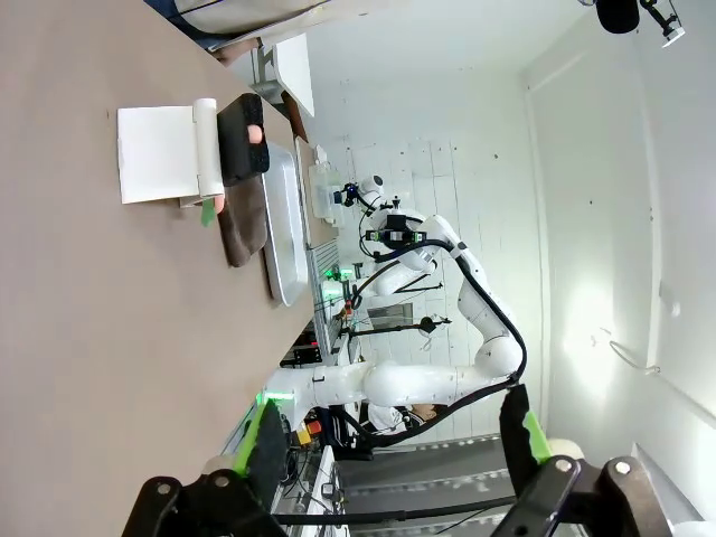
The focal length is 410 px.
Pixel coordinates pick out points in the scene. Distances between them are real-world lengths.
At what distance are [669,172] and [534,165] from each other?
1940mm

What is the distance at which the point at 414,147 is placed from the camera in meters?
3.793

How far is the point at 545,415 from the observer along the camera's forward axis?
3.899 meters

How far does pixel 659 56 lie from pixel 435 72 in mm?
2322

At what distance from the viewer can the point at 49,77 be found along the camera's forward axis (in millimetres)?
242

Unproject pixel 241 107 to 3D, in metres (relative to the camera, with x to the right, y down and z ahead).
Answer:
(-0.115, -0.164, 0.367)

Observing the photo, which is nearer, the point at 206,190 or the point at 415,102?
the point at 206,190

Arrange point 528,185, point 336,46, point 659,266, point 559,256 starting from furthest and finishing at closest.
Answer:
1. point 528,185
2. point 559,256
3. point 336,46
4. point 659,266

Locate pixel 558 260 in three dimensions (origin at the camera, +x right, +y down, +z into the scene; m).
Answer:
(1.850, -0.133, 3.440)

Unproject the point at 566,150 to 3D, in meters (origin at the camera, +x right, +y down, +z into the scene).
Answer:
(1.751, -1.042, 3.001)

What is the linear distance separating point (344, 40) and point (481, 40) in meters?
1.136

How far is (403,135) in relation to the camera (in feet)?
12.418

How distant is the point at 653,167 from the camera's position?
75.57 inches

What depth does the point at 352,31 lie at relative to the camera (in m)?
2.807

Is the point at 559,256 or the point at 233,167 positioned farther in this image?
the point at 559,256

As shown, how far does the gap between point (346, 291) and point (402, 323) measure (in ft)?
2.306

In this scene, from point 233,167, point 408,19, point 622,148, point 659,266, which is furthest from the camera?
point 408,19

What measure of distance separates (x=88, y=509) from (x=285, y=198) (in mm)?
884

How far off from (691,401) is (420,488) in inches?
102.40

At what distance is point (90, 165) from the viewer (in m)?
0.307

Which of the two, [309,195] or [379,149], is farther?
[379,149]

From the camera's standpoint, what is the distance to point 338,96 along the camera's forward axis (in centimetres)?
377.6

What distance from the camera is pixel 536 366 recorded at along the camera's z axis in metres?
3.929
